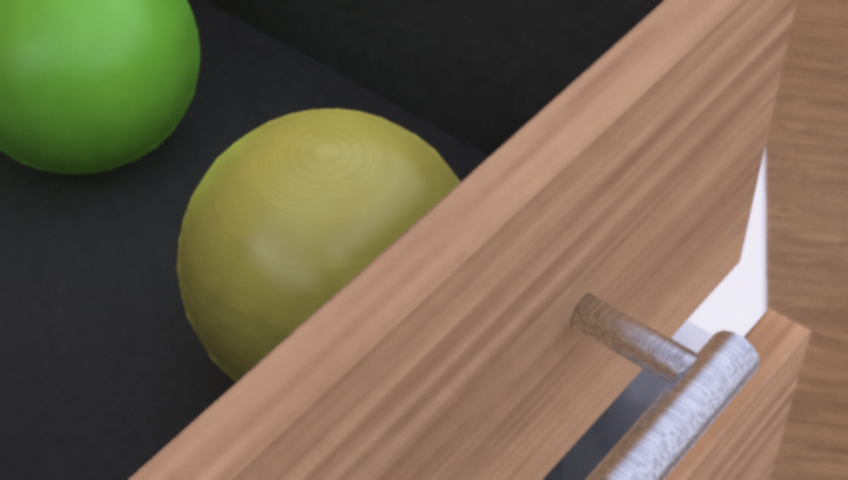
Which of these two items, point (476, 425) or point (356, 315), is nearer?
point (356, 315)

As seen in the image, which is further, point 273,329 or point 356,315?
point 273,329

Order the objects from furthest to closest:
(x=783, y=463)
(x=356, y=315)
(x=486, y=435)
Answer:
(x=783, y=463) > (x=486, y=435) > (x=356, y=315)

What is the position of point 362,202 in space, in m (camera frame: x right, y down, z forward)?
(-0.012, -0.008, 0.330)

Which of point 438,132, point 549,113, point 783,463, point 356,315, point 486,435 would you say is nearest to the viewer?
point 356,315

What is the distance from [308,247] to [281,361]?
0.235 feet

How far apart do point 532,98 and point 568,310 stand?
0.312 feet

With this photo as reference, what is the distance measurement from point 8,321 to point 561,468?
15.1 cm

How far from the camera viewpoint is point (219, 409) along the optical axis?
0.250 m

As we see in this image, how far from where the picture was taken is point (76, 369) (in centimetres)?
38.1

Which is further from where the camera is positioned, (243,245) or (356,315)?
(243,245)

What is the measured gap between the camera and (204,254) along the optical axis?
0.337 m

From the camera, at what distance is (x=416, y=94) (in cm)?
43.6

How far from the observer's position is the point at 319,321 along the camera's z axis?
263mm

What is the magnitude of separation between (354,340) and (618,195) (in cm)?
7.9

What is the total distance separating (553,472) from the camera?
1.495 ft

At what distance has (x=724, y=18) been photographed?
31.8 cm

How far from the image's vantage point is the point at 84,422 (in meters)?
0.371

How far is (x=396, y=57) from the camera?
0.432 m

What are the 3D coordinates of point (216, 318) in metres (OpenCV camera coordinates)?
(-0.043, 0.016, 0.338)

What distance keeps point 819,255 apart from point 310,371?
1798 millimetres

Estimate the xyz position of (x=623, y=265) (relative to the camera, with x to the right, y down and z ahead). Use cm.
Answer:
(4.1, 0.5, 33.8)
